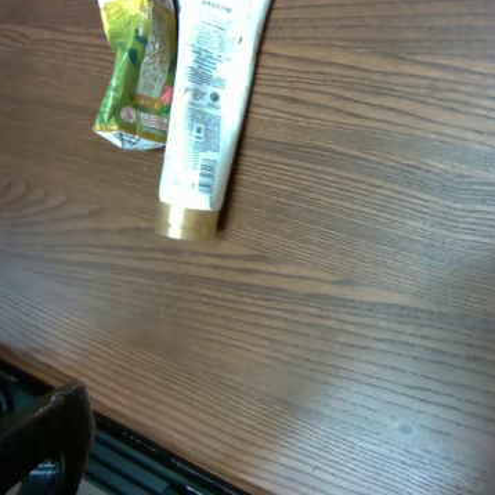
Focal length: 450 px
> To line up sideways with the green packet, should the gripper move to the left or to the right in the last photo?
Left.
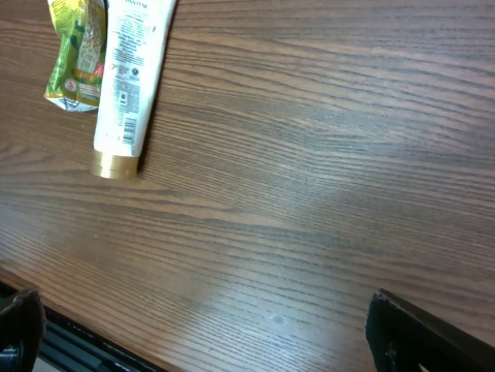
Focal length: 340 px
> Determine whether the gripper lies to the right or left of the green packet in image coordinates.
Right.
